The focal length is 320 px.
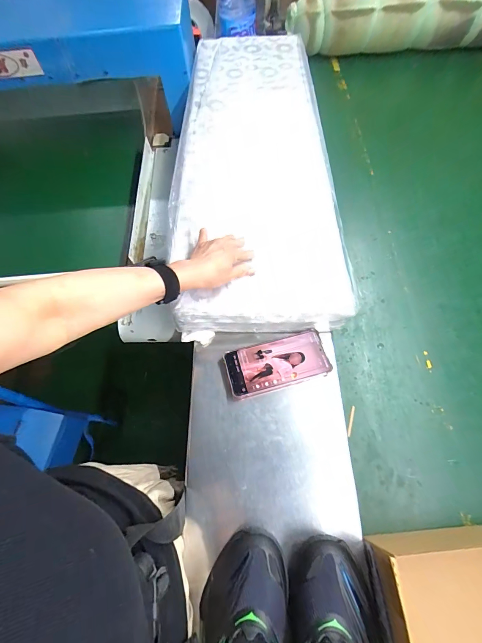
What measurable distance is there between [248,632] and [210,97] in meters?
1.00

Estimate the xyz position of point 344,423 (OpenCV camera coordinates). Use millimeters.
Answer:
(163, 161, 497)

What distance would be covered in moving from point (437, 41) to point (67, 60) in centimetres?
117.5

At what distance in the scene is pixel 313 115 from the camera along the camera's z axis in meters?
0.74

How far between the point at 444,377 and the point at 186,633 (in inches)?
19.58

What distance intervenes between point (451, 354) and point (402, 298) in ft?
0.42

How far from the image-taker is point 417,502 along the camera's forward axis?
45.0cm

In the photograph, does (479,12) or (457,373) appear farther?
(479,12)

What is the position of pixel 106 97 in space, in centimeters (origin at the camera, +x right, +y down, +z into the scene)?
(-38.7, -64.3, 90.8)

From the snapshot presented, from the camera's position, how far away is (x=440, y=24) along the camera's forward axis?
1.01 metres

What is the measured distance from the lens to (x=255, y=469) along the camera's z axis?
0.45 meters

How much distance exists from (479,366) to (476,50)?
4.051 ft

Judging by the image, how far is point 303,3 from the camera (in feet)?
3.18

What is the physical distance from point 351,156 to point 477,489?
74.3 centimetres

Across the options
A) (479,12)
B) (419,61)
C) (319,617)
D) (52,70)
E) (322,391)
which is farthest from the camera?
(419,61)

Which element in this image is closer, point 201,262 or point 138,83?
point 201,262

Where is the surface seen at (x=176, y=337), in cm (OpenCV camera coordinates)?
(-13.9, 3.5, 68.3)

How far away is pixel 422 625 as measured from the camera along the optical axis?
39.8 cm

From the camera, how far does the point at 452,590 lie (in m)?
0.42

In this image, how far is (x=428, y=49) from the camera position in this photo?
1099mm

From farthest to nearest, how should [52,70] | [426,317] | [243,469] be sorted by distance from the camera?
[52,70]
[426,317]
[243,469]

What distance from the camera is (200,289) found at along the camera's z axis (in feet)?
1.67

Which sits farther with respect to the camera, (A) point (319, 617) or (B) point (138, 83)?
(B) point (138, 83)
